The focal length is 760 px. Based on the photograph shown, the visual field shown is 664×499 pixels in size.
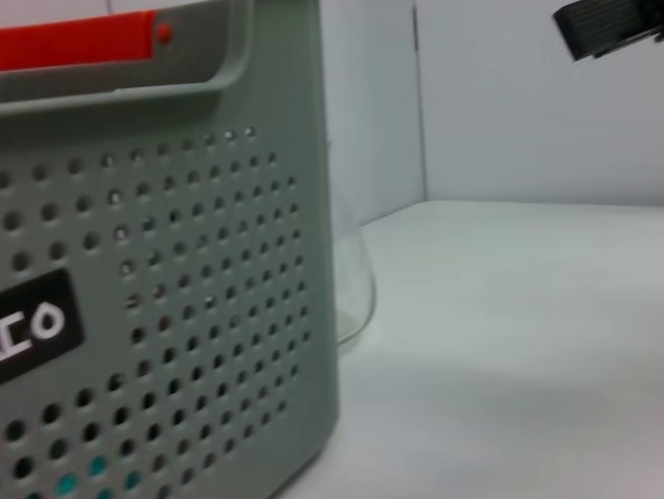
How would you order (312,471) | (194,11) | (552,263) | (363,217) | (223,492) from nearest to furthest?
(223,492) → (312,471) → (194,11) → (552,263) → (363,217)

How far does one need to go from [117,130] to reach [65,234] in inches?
1.28

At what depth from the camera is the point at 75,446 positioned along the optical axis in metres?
0.207

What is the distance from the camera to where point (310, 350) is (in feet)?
0.976

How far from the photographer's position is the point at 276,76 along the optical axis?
264 mm

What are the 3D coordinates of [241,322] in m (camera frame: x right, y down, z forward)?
(-0.031, 0.025, 0.260)

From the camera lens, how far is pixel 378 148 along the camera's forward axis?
775 millimetres

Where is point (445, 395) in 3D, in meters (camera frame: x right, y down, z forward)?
(0.056, 0.072, 0.372)

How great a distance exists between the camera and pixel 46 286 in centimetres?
19.7

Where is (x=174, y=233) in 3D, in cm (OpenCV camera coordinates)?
(-4.8, -0.5, 23.2)

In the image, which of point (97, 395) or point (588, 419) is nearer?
point (97, 395)

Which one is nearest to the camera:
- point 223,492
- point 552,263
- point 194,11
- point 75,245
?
point 75,245

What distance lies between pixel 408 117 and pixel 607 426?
1.755 ft

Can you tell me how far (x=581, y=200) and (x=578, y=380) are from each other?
0.430m

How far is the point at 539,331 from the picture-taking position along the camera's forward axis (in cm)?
44.1

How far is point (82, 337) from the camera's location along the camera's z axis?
0.207 m

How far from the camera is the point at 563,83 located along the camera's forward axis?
0.745m

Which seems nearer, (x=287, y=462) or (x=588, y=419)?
(x=287, y=462)

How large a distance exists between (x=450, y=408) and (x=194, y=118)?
196mm

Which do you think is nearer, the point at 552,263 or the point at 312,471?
the point at 312,471

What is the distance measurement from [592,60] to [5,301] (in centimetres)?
65.9

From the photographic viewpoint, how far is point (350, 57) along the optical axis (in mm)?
720

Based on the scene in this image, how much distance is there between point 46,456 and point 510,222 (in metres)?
0.568
